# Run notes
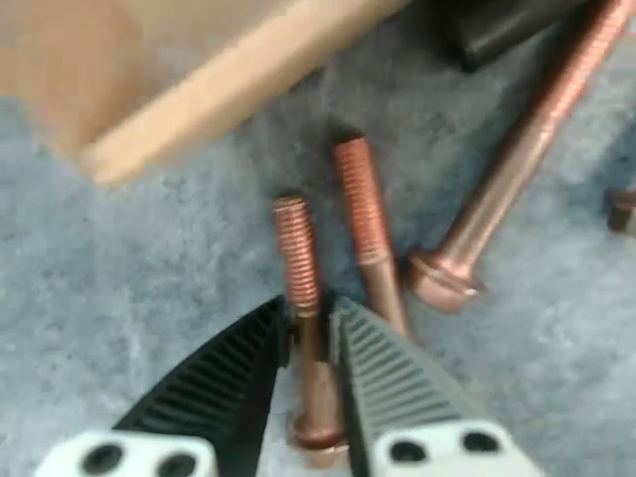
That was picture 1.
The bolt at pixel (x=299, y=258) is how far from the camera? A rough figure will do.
12 centimeters
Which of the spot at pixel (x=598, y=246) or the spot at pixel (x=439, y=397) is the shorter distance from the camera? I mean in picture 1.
the spot at pixel (x=439, y=397)
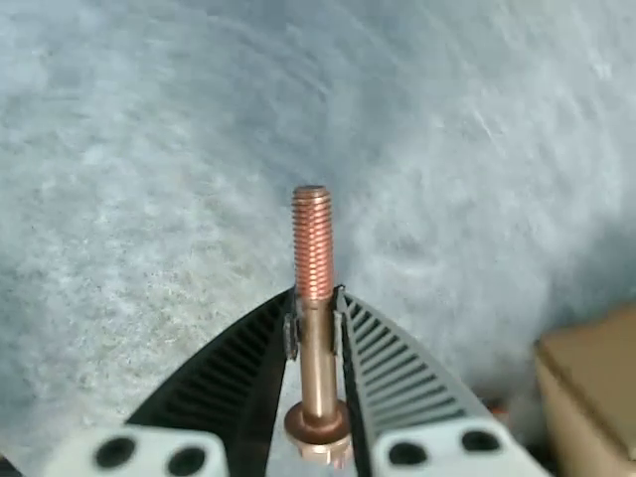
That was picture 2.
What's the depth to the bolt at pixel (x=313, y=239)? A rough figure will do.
12 centimeters
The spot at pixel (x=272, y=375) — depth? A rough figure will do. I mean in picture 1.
11 centimeters
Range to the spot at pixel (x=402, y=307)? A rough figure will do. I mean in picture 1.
12 centimeters
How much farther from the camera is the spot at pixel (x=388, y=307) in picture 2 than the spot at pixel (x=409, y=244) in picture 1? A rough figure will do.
4 centimeters
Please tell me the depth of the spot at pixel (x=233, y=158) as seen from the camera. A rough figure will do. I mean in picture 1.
11 centimeters
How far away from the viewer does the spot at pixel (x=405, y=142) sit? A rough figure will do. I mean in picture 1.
11 centimeters
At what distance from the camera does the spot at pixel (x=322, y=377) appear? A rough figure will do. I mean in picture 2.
13 centimeters
